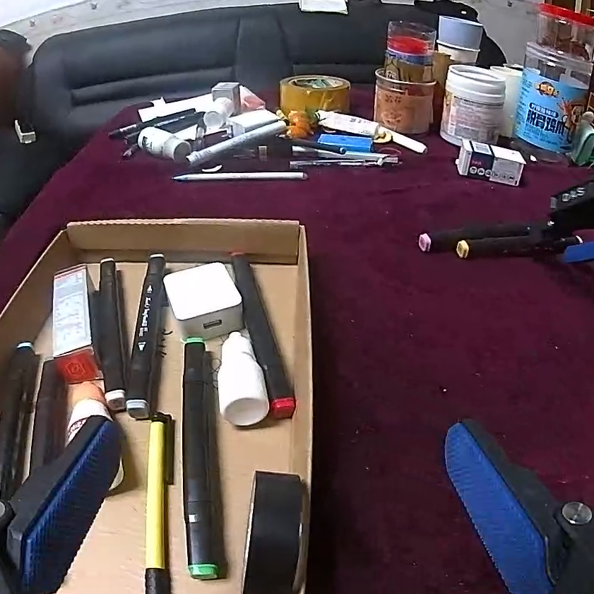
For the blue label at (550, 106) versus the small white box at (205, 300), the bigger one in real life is the blue label.
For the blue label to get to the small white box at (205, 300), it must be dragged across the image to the left.
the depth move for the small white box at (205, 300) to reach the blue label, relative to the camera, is farther
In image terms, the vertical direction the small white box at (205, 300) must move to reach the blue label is up.
